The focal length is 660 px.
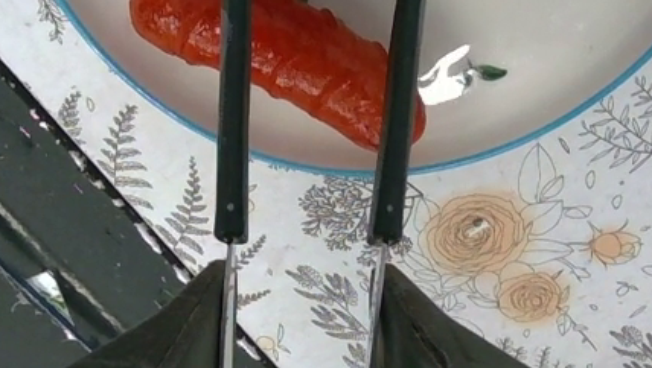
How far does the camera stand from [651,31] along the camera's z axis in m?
0.197

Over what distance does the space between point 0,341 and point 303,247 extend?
0.475 ft

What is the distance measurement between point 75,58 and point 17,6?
2.4cm

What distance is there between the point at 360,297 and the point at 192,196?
0.082 meters

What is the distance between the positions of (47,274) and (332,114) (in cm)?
15.1

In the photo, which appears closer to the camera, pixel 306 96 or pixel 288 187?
pixel 306 96

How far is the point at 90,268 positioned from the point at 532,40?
19.1 cm

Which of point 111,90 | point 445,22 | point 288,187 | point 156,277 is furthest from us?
point 156,277

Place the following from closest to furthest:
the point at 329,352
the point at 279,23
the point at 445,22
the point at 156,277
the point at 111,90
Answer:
the point at 279,23 → the point at 445,22 → the point at 111,90 → the point at 156,277 → the point at 329,352

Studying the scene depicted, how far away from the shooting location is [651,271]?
0.269 m

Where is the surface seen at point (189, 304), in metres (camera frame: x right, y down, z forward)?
(-0.023, 0.020, 0.109)

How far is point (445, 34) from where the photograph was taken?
21.0 cm

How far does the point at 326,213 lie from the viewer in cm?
25.5

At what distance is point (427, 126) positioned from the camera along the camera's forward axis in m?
0.219

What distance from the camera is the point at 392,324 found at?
0.351 feet

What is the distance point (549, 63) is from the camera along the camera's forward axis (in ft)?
0.692

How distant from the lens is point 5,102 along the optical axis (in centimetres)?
23.1

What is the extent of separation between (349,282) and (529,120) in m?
0.102

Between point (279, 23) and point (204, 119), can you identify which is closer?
point (279, 23)

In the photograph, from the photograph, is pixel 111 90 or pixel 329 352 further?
pixel 329 352

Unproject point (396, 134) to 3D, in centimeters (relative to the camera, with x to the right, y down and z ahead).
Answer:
(1.4, -1.0, 13.3)

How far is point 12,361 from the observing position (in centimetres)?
29.4

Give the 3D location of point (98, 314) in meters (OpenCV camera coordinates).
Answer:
(-0.099, 0.057, 0.283)
